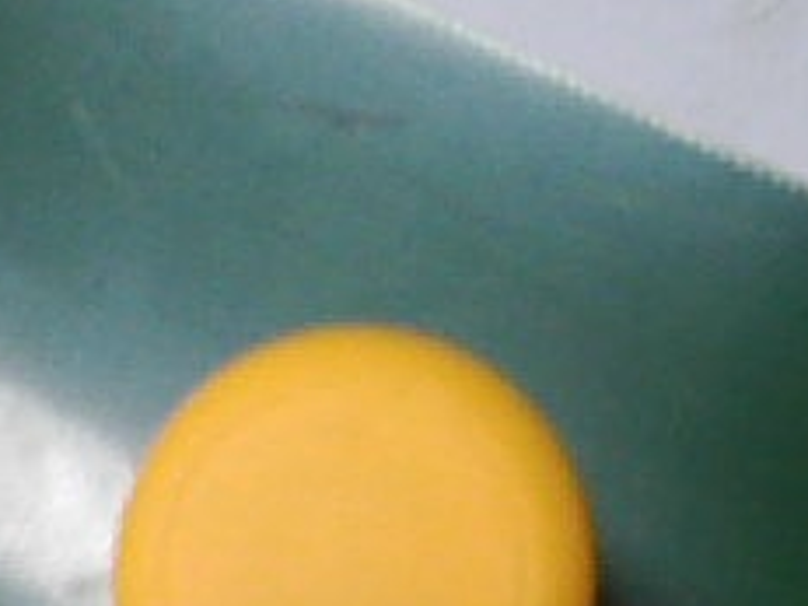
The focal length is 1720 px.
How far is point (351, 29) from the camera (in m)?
0.218
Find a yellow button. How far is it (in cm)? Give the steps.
Location: (355, 541)
Edge pixels: (117, 577), (592, 577)
Span in the image = 592 − 117 = 475 px
Physical span ≈ 3.7 cm
Distance from the camera = focal length × physical span / span in the image = 1720 × 3.7 / 475 = 13.4 cm
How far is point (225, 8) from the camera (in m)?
0.221
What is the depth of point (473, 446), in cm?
13.2
